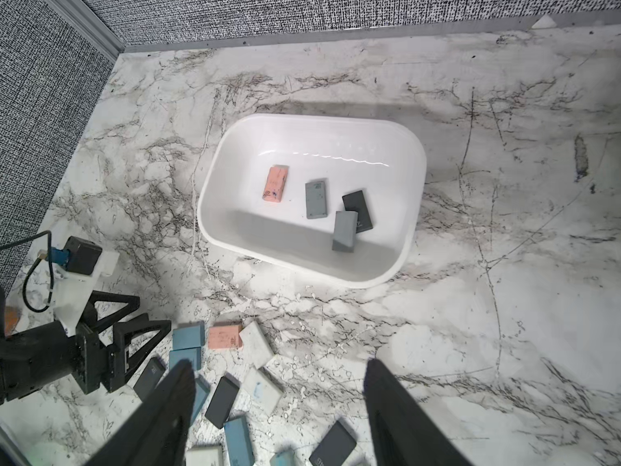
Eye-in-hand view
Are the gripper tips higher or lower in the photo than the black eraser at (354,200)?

In the photo, the gripper tips appear lower than the black eraser at (354,200).

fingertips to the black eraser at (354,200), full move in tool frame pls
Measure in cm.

It's 8.6 cm to the right, 3.7 cm down and 24.4 cm forward.

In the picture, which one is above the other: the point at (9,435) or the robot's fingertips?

The robot's fingertips appear above the point at (9,435) in the picture.

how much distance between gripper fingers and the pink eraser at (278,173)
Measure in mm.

307 mm in a straight line.

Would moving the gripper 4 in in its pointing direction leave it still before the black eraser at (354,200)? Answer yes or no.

yes

